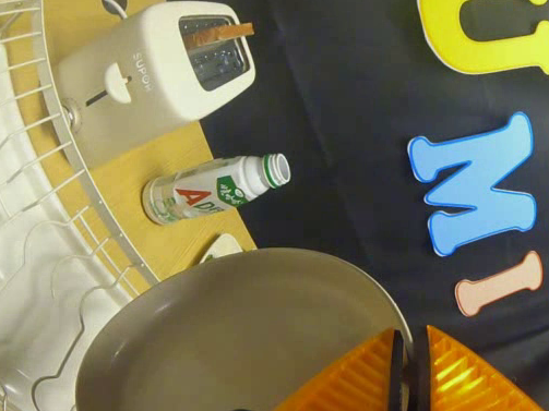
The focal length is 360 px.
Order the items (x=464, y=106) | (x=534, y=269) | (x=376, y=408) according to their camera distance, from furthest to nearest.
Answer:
(x=534, y=269) > (x=464, y=106) > (x=376, y=408)

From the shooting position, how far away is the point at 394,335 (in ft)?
0.41

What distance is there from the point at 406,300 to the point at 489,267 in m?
0.24

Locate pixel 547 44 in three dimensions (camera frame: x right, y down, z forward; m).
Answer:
(0.532, -0.402, 0.513)

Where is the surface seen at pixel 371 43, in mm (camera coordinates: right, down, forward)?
(156, -345, 584)

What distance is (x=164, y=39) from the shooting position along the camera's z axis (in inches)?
9.96

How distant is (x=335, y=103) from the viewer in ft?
2.14

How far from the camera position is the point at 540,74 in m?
0.55

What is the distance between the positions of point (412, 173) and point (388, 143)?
94mm

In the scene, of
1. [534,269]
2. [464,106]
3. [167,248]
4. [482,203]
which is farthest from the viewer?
[534,269]

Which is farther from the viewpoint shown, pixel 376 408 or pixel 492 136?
pixel 492 136

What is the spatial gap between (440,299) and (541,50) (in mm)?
766

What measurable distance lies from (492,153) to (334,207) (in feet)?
1.22

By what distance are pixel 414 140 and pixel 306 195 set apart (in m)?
0.26

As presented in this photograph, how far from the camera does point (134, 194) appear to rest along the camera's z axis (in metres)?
0.43

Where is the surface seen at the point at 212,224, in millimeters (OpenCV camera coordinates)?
(-104, 34, 586)

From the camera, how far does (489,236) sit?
74.9cm

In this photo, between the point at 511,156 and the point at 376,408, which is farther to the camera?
the point at 511,156

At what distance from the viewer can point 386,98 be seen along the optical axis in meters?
0.63

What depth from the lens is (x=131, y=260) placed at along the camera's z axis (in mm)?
308

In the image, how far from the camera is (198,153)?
0.61m

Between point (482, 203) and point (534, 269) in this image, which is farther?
point (534, 269)

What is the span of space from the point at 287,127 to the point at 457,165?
368 millimetres
